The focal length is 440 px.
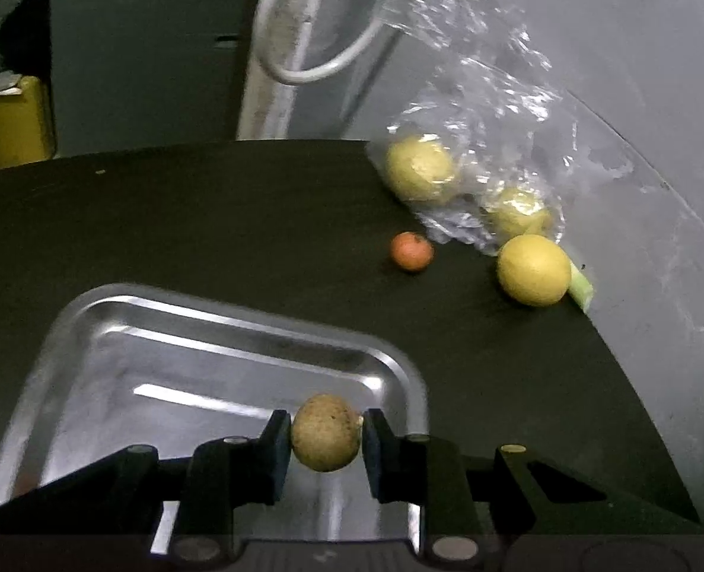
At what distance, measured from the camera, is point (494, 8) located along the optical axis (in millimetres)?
320

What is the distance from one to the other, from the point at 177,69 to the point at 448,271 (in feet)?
2.794

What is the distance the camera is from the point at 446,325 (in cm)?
30.1

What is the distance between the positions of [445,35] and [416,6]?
0.037 m

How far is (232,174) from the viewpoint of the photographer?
1.105 feet

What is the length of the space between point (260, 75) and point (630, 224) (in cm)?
55.1

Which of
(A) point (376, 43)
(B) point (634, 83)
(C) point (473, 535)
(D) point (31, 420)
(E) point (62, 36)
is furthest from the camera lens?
(E) point (62, 36)

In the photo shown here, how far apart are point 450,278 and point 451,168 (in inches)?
3.52

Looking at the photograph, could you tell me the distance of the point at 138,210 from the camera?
284 mm

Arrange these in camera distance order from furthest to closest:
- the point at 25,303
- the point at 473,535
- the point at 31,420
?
the point at 25,303, the point at 31,420, the point at 473,535

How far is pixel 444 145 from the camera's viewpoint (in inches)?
13.42

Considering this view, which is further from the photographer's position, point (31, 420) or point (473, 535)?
point (31, 420)

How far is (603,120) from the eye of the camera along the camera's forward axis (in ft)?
1.044

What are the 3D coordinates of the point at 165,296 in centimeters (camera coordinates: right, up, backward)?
(-10.3, -0.5, -22.9)

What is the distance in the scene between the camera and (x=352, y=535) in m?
0.190

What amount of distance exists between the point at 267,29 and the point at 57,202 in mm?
288

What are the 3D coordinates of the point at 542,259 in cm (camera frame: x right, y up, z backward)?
(14.2, 2.1, -30.6)

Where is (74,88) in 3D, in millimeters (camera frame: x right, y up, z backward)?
(-606, 454, -764)

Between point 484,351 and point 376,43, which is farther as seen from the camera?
point 376,43

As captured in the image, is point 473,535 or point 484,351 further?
point 484,351

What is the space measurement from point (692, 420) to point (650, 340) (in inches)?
3.16

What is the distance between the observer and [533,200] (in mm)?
342

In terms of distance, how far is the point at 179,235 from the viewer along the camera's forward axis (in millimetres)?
281
